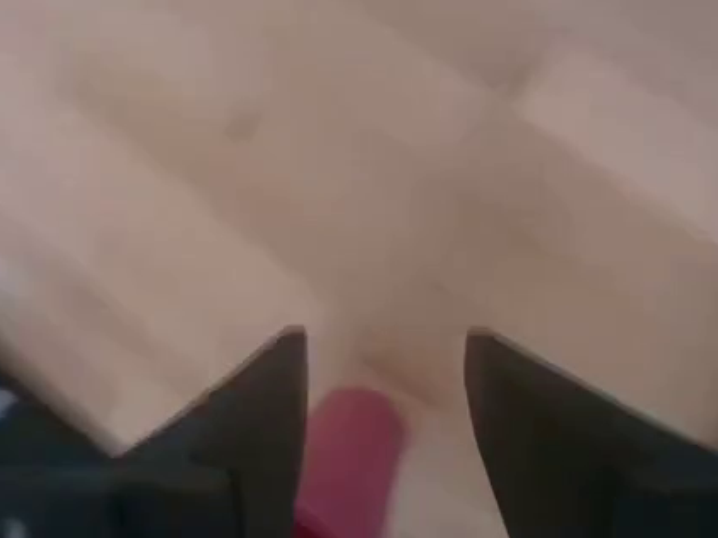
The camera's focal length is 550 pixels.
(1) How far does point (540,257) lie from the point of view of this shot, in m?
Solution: I'd say 0.285 m.
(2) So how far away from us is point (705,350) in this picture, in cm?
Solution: 27.6 cm from the camera.
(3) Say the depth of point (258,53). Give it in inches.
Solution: Estimated at 11.9 in.
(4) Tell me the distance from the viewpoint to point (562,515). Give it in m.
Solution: Its depth is about 0.068 m.
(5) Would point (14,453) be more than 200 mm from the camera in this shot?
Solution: yes
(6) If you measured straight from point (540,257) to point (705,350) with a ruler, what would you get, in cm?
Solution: 9.2 cm or so.
